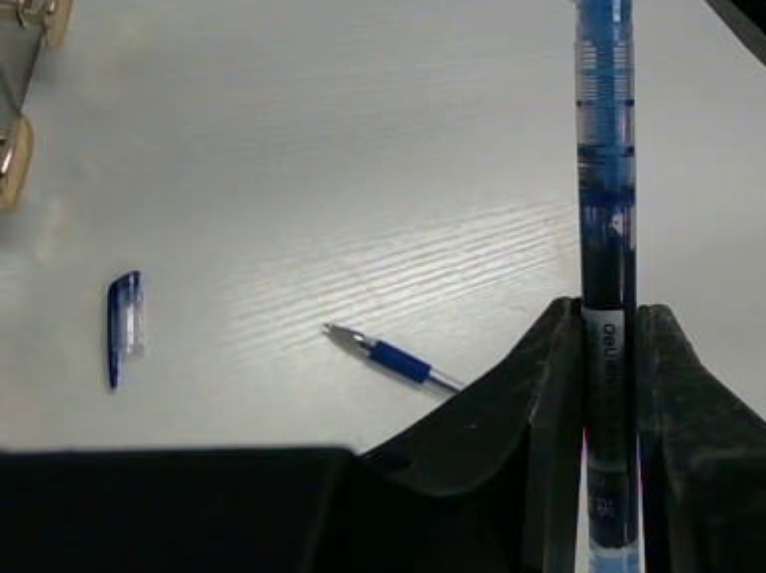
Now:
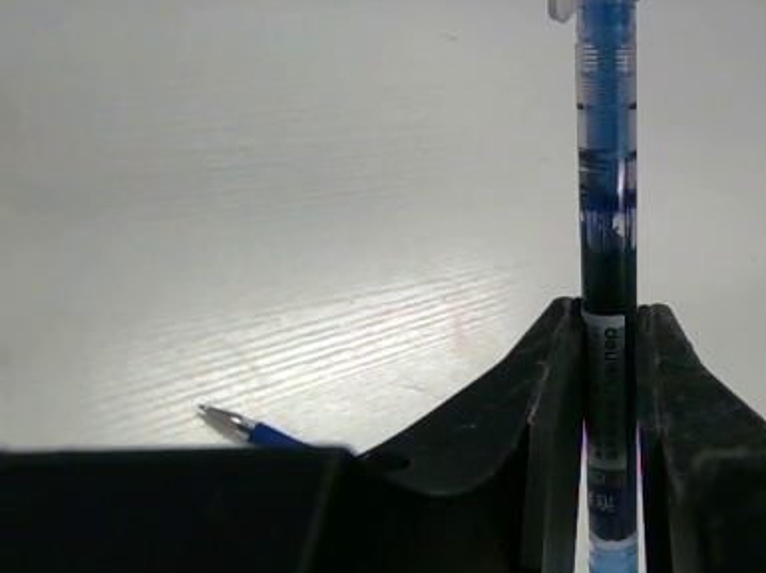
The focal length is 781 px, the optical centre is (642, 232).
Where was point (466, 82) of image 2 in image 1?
[558, 5]
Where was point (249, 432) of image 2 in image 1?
[370, 349]
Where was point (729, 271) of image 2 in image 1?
out of view
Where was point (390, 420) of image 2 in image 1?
[496, 343]
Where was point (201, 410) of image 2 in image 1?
[326, 328]
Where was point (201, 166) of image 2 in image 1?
[311, 94]
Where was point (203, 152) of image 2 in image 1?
[312, 80]
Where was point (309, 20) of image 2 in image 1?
out of view
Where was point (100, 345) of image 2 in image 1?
[231, 266]
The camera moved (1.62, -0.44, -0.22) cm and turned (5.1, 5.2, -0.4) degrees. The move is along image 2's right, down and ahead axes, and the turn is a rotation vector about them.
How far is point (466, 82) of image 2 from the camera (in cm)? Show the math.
Same point in image 1: (558, 5)
Lens distortion: small
Corrected for the turn = (558, 5) rotated by (-5.1, -5.2, 0.4) degrees = (489, 75)
Shift in x = 489 - 466 = 23 px
Pixels from centre = 489 - 642 = -153 px
Depth = (focal length · move right - pixels from centre · move ahead) / shift = (781 · 1.62 - (-153) · (-0.22)) / 23 = (1265.22 - 33.66) / 23 = 1231.56 / 23 = 53.5 cm
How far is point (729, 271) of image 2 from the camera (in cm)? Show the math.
Same point in image 1: out of view, so can't triangulate
Depth by eye ≈ 57.2 cm
